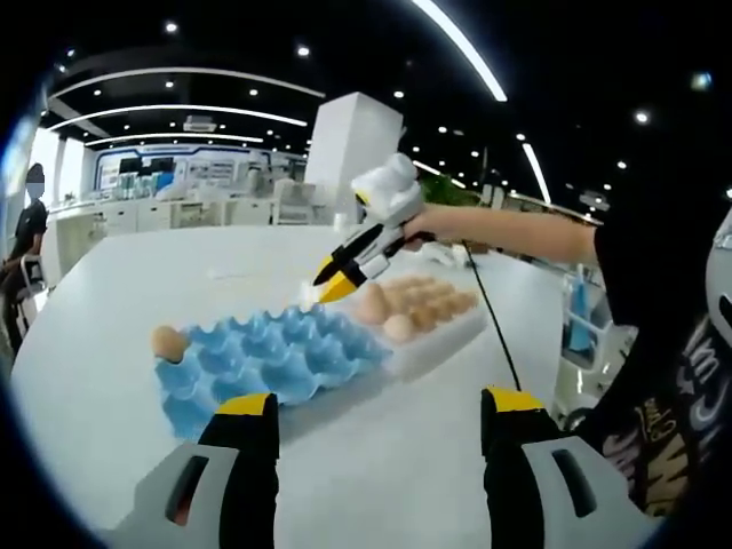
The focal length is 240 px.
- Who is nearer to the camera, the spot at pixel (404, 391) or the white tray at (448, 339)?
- the spot at pixel (404, 391)
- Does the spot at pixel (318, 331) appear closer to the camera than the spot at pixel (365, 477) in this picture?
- no
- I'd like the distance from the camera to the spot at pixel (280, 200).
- about 2.806m
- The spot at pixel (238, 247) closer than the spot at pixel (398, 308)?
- no
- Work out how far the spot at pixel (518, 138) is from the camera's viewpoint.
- about 3.205m
